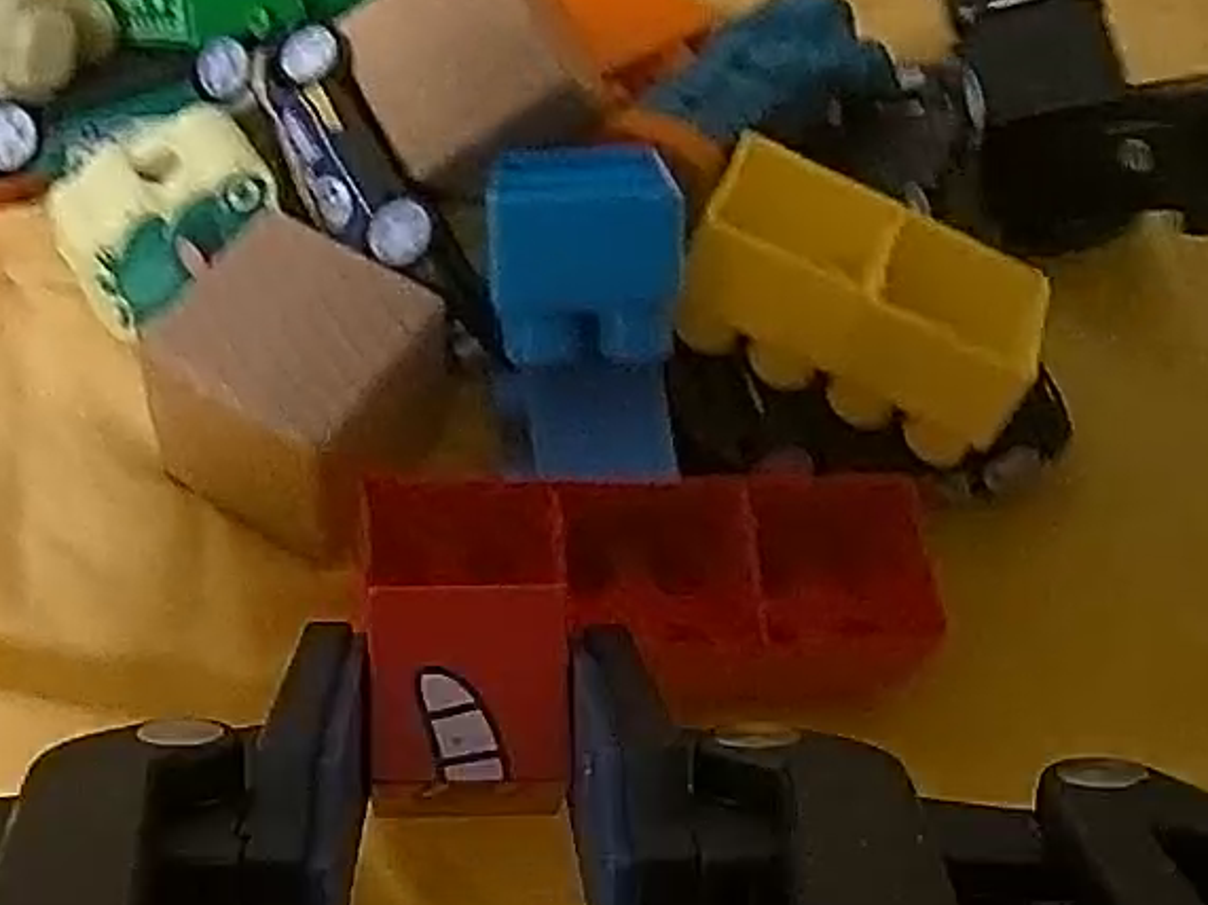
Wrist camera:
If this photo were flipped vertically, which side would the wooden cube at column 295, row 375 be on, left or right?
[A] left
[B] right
A

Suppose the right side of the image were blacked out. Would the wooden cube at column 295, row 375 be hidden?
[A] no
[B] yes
A

